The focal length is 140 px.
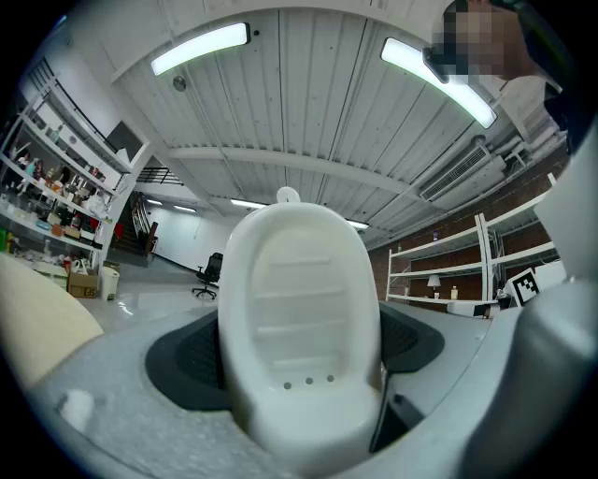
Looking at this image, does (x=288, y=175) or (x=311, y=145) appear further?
(x=288, y=175)

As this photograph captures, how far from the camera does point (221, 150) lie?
6.447 ft

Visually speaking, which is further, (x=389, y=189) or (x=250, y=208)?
(x=250, y=208)

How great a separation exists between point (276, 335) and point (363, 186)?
276.1cm

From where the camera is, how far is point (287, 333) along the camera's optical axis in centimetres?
6.9

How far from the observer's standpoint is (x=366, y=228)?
12.775 ft

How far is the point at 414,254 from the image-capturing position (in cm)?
219.4

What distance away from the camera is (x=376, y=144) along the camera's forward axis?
151.9 centimetres

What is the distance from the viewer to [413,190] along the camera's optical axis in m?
1.931

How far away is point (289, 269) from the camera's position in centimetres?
7.7

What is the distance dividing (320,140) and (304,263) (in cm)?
210.6

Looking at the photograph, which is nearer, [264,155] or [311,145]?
[311,145]

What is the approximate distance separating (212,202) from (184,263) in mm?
2381

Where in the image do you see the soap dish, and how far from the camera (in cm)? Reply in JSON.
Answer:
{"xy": [299, 318], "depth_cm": 7.2}

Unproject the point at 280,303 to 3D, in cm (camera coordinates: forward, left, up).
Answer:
(7.3, 1.1, -3.8)

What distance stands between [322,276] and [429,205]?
348.3 cm

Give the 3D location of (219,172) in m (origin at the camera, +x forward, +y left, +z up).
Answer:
(2.725, 1.793, 1.398)

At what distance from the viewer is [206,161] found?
239.1 centimetres
